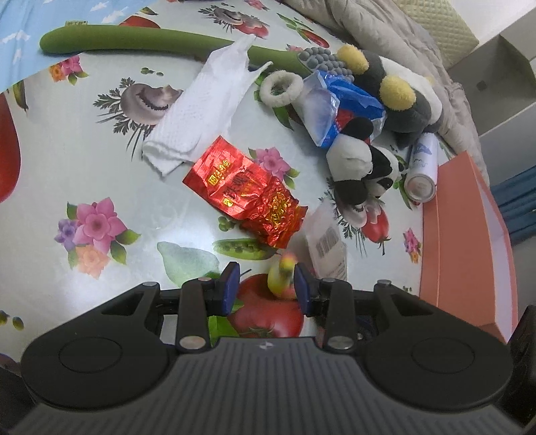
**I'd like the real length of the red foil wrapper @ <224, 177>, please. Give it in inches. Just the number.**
4.0

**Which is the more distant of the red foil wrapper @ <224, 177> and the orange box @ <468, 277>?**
orange box

